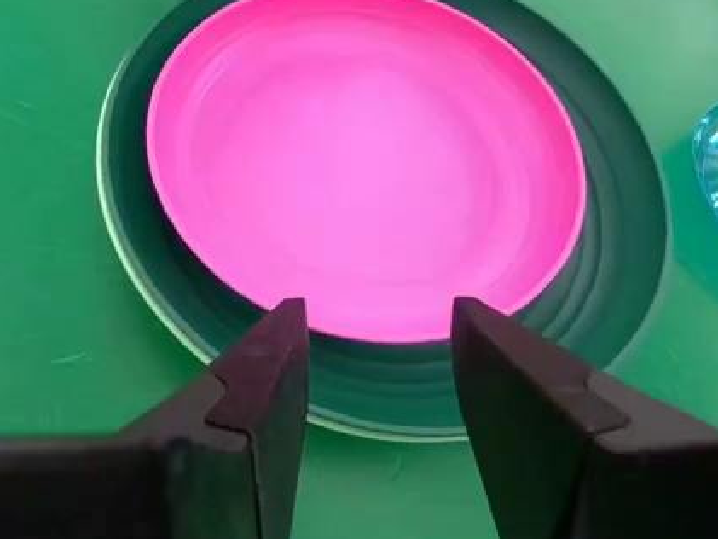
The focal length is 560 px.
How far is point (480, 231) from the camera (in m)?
0.246
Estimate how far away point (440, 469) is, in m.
0.217
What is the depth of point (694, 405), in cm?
25.9
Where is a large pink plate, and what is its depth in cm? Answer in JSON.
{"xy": [367, 168], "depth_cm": 26.0}
